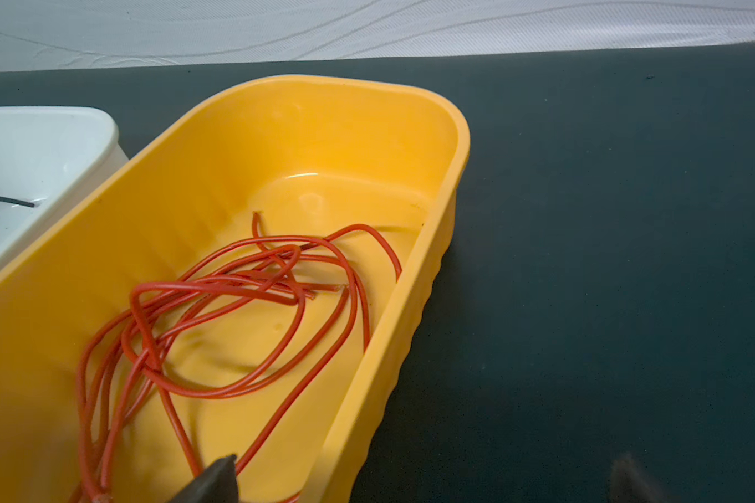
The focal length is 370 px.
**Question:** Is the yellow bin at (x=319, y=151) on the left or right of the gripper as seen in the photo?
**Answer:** left

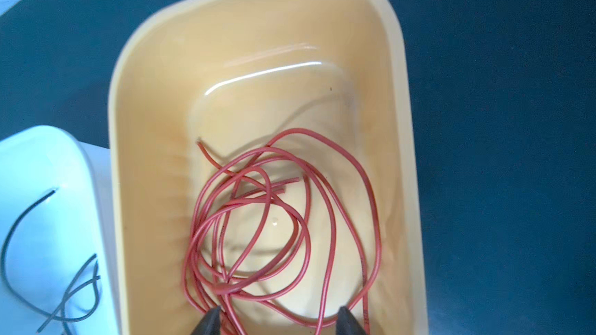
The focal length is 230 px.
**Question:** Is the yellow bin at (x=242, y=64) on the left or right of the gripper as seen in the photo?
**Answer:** left

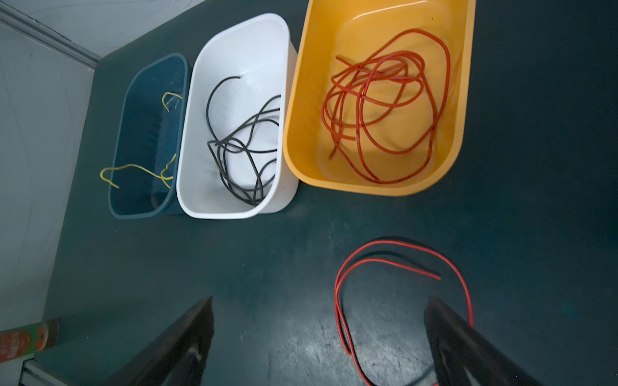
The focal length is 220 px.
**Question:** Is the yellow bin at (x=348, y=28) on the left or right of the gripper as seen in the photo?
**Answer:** right

